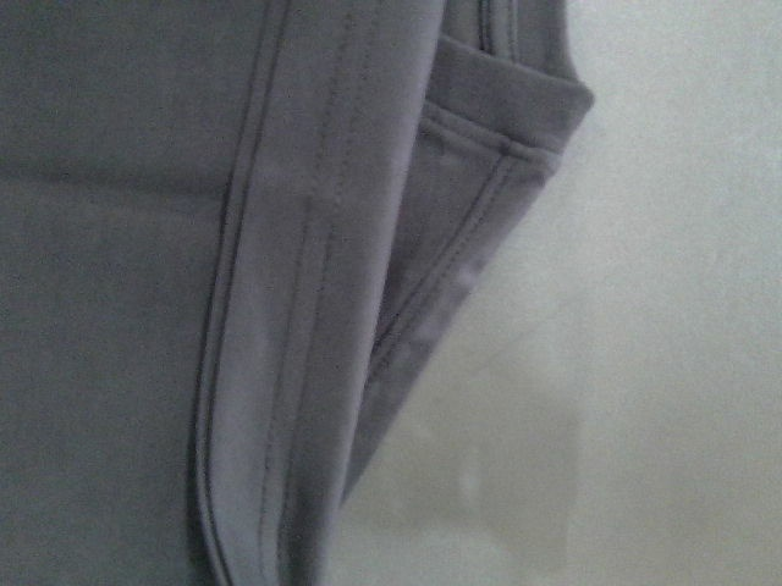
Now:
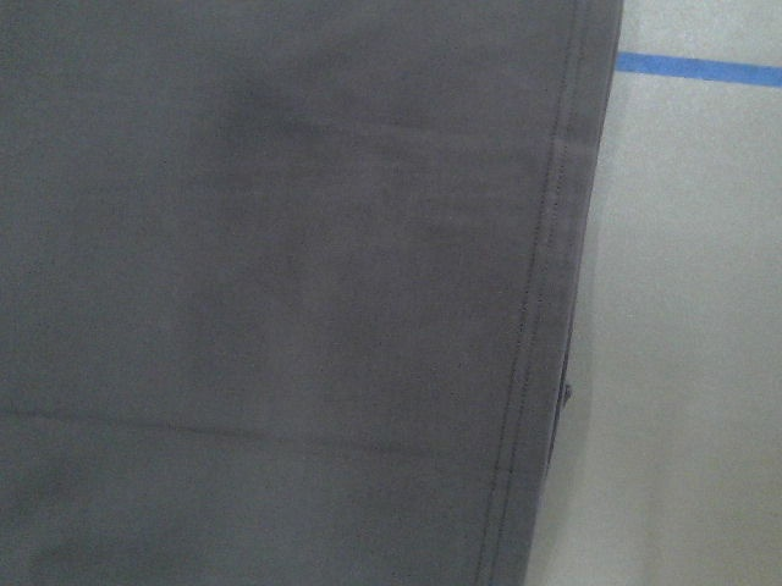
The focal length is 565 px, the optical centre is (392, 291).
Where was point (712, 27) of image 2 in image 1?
out of view
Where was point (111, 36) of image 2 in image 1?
out of view
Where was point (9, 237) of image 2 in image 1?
out of view
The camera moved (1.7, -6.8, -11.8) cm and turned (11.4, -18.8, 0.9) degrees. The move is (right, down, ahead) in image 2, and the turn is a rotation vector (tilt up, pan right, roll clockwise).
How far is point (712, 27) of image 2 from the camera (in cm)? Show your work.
In image 1: out of view, so can't triangulate
Depth by eye ≈ 27.0 cm
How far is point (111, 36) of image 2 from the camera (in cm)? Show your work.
In image 1: out of view, so can't triangulate
Depth by eye ≈ 30.9 cm
